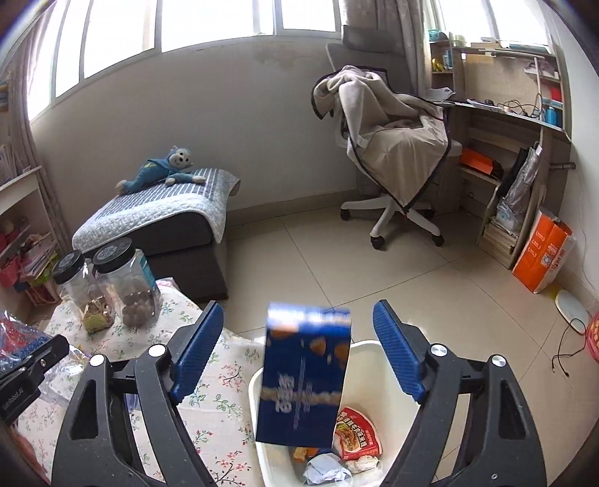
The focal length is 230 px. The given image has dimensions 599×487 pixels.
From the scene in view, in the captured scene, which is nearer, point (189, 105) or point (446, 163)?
point (189, 105)

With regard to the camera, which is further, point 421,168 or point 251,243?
point 251,243

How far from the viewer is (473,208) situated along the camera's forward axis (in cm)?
122.8

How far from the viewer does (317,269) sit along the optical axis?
0.91 metres

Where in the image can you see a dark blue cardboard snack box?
[305, 375]

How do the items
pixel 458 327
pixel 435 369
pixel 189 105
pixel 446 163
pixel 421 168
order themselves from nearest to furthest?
pixel 435 369
pixel 458 327
pixel 421 168
pixel 189 105
pixel 446 163

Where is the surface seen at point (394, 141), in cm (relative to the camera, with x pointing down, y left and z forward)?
(-36.1, -33.1, 70.2)

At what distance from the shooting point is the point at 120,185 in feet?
2.44

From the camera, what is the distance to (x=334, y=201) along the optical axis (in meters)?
1.41

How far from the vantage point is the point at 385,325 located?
0.324 feet

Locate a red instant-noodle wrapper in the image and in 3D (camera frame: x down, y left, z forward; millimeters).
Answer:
[356, 435], at (385, -115, 341)

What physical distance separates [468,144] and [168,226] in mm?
1615

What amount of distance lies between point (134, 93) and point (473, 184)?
6.830ft

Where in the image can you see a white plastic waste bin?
[382, 356]

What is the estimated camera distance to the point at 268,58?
892mm

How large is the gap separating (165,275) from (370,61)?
1.37m

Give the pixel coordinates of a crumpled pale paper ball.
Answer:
(326,472)

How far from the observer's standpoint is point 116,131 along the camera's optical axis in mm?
807

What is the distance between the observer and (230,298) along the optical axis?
801mm

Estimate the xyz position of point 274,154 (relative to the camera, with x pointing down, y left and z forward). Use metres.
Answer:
(-0.486, 0.137, 1.177)

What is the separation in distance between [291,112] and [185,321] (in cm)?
110.8
